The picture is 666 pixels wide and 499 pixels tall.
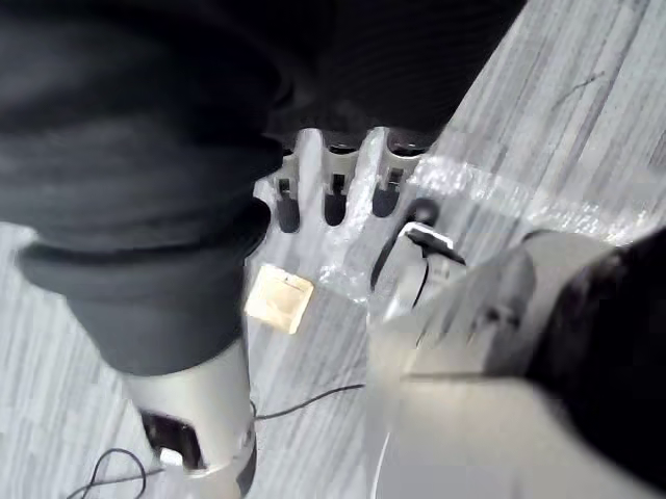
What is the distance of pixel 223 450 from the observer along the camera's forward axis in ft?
0.247

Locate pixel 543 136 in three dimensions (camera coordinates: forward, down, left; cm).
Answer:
(56.0, -22.2, -39.5)

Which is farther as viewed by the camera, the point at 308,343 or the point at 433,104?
the point at 308,343

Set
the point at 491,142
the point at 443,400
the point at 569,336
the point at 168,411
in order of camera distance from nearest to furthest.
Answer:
the point at 168,411 < the point at 569,336 < the point at 443,400 < the point at 491,142

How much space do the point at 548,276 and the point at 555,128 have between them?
59.6 centimetres

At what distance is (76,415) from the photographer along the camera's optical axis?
0.815 m

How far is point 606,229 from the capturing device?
1.820 ft

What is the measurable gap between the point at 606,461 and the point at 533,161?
0.619 meters

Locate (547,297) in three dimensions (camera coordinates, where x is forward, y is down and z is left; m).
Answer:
(0.116, 0.014, -0.083)

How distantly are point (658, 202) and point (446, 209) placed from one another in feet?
1.155

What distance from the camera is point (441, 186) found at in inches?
23.54

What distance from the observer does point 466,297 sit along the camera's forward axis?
0.525ft

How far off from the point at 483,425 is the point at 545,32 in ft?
2.326

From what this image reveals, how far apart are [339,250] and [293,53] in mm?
591

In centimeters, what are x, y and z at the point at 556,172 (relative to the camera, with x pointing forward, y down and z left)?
(56.4, -16.0, -42.0)

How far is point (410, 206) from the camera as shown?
607 mm

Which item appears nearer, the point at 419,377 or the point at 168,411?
the point at 168,411

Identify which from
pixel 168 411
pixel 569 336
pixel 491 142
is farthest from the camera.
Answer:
pixel 491 142

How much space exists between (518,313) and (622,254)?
0.038 metres

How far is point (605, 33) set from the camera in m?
0.527

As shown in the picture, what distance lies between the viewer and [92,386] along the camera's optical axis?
79.7cm

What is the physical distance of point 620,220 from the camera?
1.799 feet

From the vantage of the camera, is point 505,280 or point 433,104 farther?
point 505,280
